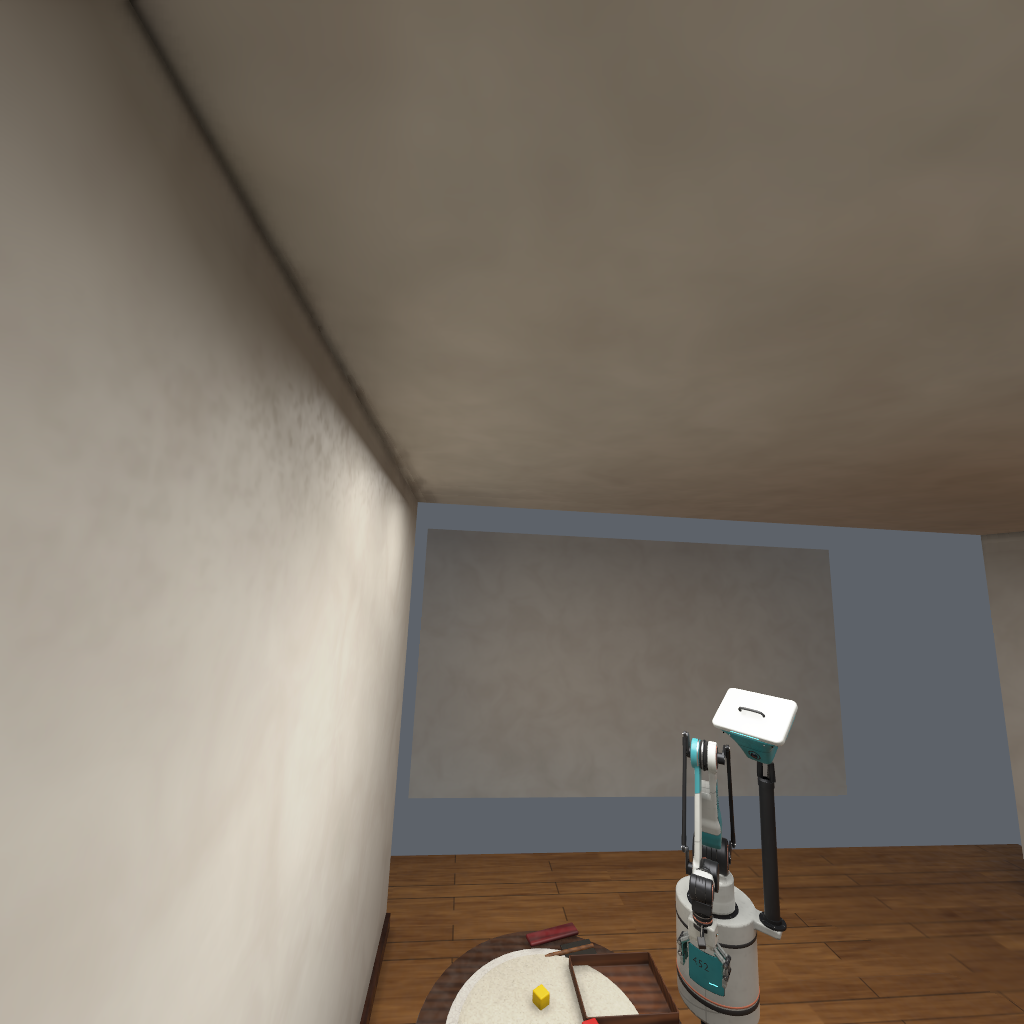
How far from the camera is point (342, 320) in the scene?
102.4 centimetres

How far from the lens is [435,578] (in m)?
4.921

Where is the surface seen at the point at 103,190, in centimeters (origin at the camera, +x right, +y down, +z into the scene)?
(-41.2, -32.5, 44.5)

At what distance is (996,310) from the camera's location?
35.23 inches

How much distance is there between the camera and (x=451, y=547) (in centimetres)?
499.4

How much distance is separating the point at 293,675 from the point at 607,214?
1133 millimetres

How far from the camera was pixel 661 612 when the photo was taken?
16.842ft

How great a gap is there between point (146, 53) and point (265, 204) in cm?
22.2

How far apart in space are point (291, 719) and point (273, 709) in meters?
0.127

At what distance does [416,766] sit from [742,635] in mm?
3943

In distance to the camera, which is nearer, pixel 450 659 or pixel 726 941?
pixel 726 941

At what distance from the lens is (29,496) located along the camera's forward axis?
1.274ft

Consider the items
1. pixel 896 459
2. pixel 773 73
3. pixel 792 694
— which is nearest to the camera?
pixel 773 73

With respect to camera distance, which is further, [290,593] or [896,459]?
[896,459]

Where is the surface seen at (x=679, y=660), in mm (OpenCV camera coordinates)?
(1924, 1706, 5068)

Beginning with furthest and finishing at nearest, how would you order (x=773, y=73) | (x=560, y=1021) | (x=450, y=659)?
(x=450, y=659), (x=560, y=1021), (x=773, y=73)

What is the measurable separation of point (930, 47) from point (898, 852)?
5779 mm

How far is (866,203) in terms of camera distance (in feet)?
2.182

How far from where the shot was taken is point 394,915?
2949 millimetres

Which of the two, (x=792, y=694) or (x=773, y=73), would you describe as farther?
(x=792, y=694)

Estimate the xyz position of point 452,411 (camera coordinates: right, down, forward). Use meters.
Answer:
(-0.208, -0.351, 1.542)

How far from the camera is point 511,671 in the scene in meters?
4.851

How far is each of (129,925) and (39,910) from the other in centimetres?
17.8
